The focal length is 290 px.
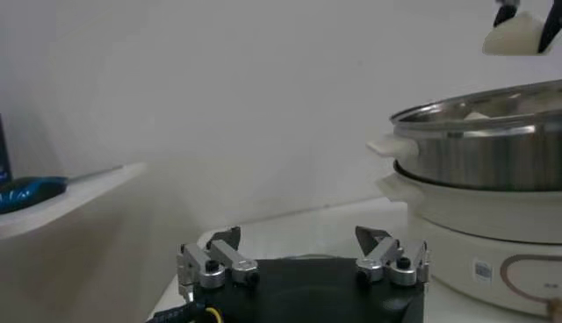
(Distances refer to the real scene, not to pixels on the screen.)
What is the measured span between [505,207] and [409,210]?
146mm

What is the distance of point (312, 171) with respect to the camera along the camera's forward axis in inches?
27.69

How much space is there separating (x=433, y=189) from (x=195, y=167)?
534 mm

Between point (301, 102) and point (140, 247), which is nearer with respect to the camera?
point (301, 102)

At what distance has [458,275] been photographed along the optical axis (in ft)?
1.130

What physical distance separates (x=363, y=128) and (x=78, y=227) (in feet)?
2.488

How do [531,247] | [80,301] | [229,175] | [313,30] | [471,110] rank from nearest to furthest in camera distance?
1. [531,247]
2. [471,110]
3. [313,30]
4. [229,175]
5. [80,301]

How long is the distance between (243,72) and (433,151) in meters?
0.462

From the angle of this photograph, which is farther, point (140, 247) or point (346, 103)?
point (140, 247)

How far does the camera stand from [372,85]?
661 millimetres

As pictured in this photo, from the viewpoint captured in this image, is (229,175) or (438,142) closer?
(438,142)

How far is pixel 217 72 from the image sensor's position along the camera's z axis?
653 millimetres

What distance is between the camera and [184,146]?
688 mm

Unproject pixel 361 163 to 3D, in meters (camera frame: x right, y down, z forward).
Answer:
(0.188, -0.001, 0.699)

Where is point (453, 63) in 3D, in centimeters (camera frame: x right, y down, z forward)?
(38.6, -22.8, 64.9)

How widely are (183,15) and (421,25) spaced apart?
525 millimetres

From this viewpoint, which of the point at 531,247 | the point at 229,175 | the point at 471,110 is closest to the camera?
the point at 531,247

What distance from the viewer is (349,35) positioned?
0.638 m

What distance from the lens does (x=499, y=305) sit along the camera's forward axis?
12.57 inches

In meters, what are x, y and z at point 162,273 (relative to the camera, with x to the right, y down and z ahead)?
(-0.322, 0.291, 0.765)

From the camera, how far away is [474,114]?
0.442 metres

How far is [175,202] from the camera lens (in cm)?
71.9

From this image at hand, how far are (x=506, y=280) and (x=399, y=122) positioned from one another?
210 millimetres
